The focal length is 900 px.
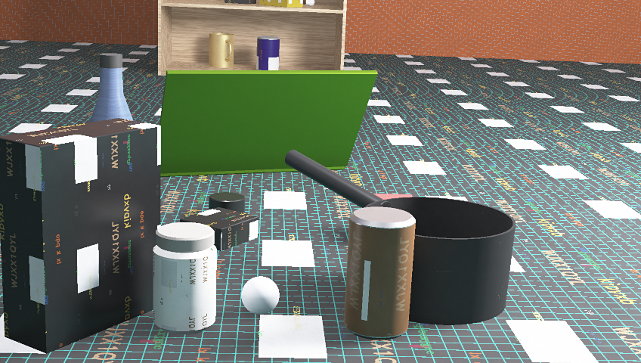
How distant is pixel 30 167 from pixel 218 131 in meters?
0.692

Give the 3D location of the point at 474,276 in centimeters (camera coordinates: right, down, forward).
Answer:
(16.0, 9.9, 93.8)

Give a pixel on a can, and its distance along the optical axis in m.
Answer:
[379,272], 0.880 m

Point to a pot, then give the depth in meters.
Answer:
(441,264), 0.929 meters

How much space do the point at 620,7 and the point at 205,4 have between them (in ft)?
6.268

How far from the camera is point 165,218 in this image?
1287mm

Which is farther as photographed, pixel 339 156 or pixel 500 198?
pixel 339 156

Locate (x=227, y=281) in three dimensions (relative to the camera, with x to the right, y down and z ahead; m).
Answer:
(-0.107, 0.116, 1.045)

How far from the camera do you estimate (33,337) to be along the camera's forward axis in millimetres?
844

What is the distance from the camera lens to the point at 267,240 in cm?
120.4

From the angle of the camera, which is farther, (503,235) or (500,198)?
(500,198)

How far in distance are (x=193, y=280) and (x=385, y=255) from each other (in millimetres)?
188

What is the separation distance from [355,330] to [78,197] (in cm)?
30.0

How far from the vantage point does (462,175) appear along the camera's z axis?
1.637 m

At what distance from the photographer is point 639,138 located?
2081mm

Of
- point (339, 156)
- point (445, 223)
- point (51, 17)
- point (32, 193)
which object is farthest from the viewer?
point (51, 17)

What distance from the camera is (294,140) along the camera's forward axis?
1549 mm

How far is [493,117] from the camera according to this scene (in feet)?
7.503

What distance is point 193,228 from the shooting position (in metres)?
0.902
